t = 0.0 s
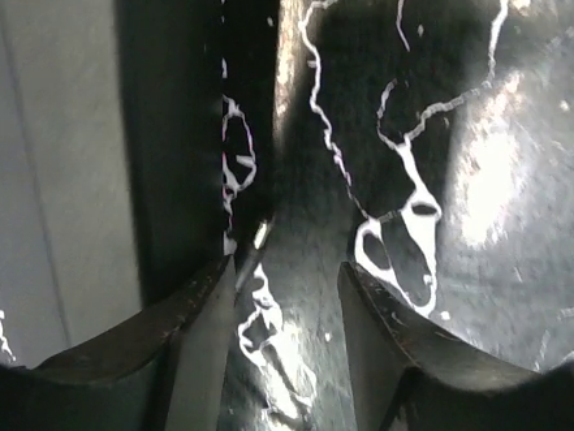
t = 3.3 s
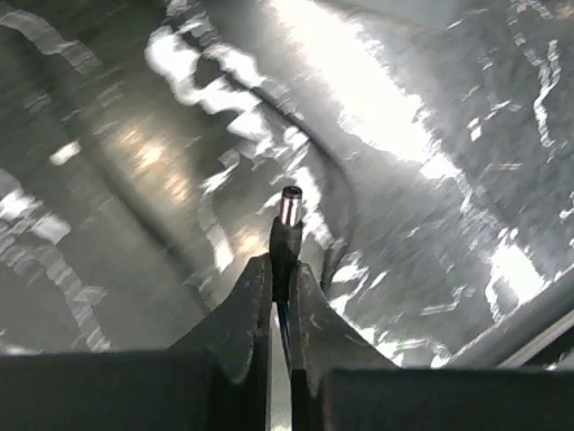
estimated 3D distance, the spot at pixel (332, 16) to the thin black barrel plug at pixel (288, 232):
99 mm
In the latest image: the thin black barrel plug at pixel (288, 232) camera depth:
127 mm
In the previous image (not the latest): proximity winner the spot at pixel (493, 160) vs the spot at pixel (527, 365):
The spot at pixel (493, 160)
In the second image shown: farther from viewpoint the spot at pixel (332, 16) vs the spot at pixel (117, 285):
The spot at pixel (117, 285)
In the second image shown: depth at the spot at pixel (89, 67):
185 mm
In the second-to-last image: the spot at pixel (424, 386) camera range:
63 mm
